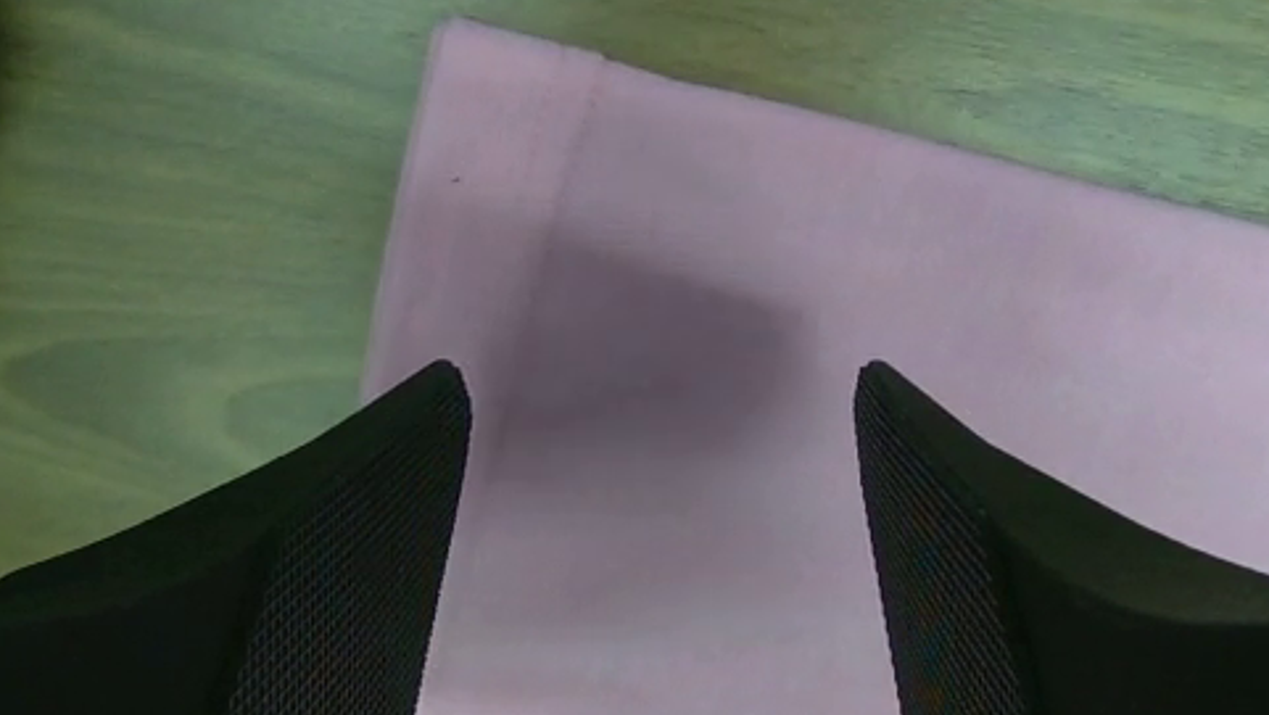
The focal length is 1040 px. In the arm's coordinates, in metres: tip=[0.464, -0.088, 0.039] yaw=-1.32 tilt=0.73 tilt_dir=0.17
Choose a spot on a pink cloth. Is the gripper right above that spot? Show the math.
Pink cloth: at (658, 270)
Spot straight below the gripper: (654, 337)
Error right in the picture ≈ 0.001 m
Error up in the picture ≈ 0.012 m
Picture right, in the arm's axes = (cos(yaw), sin(yaw)) = (cos(-1.32), sin(-1.32)) = (0.248, -0.969)
Picture up, in the arm's axes = (-sin(yaw), cos(yaw)) = (0.969, 0.248)
Move = error right × picture right + error up × picture up = 0.001 × (0.248, -0.969) + 0.012 × (0.969, 0.248) = (0.012, 0.002) m
New position = tip + move = (0.464, -0.088) + (0.012, 0.002) = (0.476, -0.086) m
Distance to move = √(0.012² + 0.002²) = 0.012 m
Lined up (within 0.02 m)? 0.012 < 0.02, so yes
